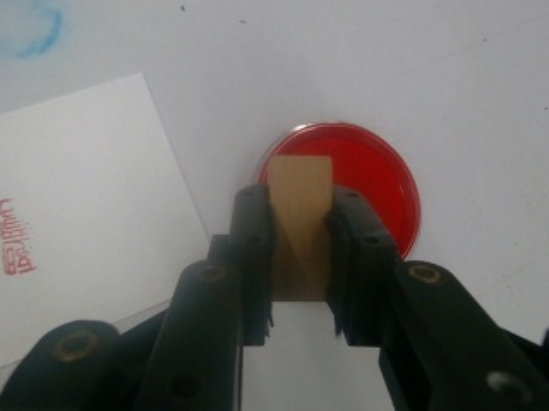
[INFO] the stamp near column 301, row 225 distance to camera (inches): 4
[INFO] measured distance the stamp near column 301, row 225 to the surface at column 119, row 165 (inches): 4
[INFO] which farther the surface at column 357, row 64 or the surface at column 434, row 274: surface at column 357, row 64
